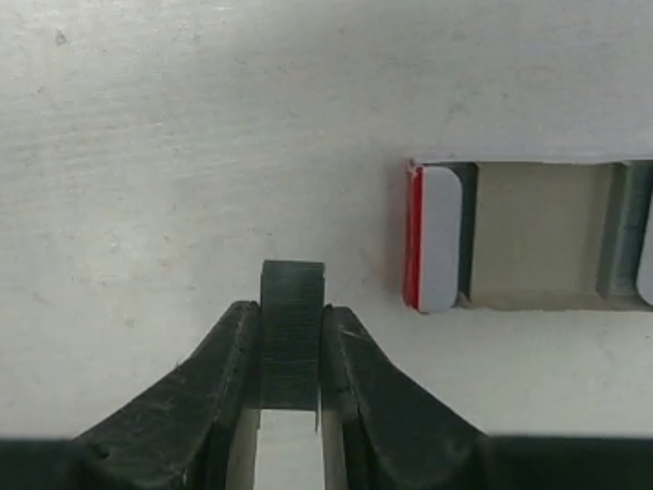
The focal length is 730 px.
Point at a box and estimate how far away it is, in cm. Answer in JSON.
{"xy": [505, 233], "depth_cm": 18.6}
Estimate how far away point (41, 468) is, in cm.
3.3
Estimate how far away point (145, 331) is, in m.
0.19
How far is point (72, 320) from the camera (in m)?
0.19
